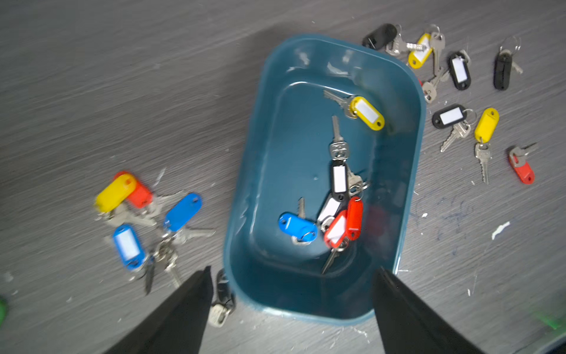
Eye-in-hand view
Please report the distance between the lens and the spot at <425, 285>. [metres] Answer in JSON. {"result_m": 0.259}
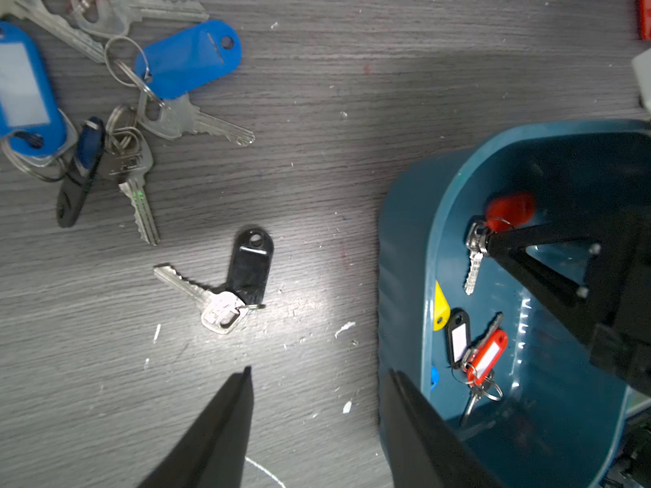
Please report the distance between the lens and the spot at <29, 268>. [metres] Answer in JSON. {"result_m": 0.120}
